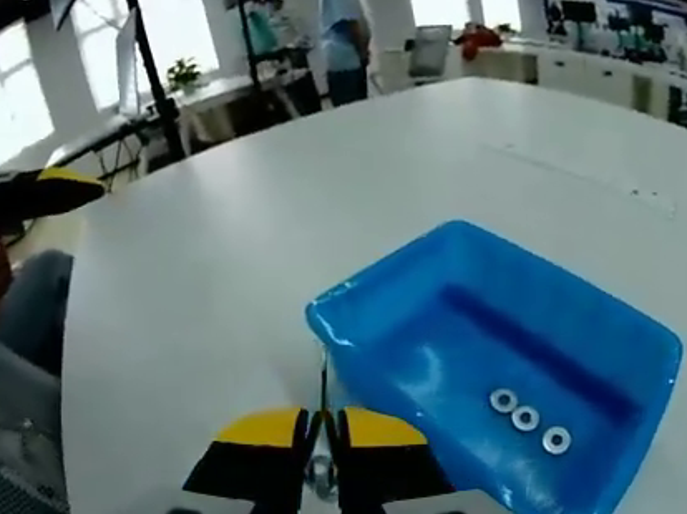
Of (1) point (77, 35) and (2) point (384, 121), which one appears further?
(1) point (77, 35)

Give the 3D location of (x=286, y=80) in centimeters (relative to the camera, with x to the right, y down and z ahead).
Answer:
(-35.3, -112.8, 201.9)

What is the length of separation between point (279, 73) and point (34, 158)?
3449 mm

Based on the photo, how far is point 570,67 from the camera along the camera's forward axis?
5.924ft

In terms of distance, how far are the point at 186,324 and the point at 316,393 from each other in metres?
0.125

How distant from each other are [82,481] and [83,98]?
4517mm

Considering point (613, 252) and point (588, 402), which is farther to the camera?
point (613, 252)

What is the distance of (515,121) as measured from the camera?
21.73 inches

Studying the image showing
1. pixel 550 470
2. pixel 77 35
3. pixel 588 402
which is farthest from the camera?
pixel 77 35

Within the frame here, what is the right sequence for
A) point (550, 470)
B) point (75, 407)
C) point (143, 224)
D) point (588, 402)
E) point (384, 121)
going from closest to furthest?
point (550, 470) < point (588, 402) < point (75, 407) < point (143, 224) < point (384, 121)

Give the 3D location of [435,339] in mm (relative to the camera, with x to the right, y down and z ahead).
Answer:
(57, 51, 208)

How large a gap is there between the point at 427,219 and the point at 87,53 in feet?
14.869

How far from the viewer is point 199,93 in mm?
2098

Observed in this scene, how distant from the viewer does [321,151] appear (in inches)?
20.92

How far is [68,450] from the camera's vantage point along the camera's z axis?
0.153 m

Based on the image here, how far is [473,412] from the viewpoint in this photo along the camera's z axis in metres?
0.163

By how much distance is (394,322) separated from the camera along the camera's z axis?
0.215 meters

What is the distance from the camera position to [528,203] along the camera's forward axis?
32.5cm

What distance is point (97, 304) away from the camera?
0.935 feet

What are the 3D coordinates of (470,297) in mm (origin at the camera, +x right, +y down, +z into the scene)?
(85, 28, 223)

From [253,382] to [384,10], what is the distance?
4.326 m

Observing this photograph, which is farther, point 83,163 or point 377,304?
point 83,163

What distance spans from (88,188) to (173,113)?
72.7 centimetres
